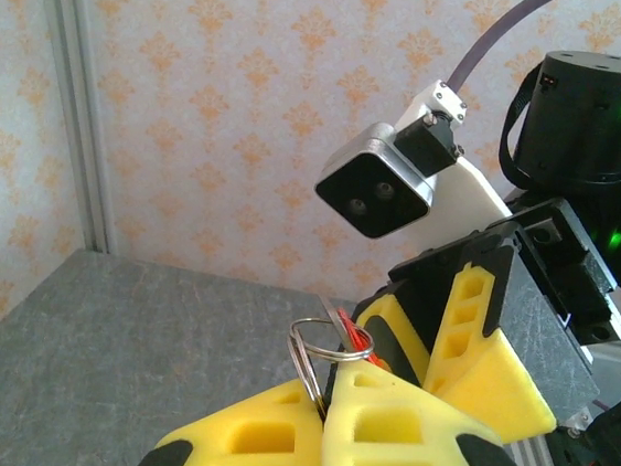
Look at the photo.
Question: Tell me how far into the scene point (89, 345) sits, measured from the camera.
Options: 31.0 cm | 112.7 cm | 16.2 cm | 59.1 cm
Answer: 59.1 cm

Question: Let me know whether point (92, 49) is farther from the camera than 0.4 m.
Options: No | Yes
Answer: Yes

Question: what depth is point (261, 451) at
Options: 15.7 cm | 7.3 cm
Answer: 7.3 cm

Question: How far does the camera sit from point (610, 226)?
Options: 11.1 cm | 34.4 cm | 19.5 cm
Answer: 19.5 cm

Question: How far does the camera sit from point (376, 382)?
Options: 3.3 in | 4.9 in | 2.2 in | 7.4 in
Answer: 3.3 in

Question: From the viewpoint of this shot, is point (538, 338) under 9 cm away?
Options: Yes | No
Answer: No

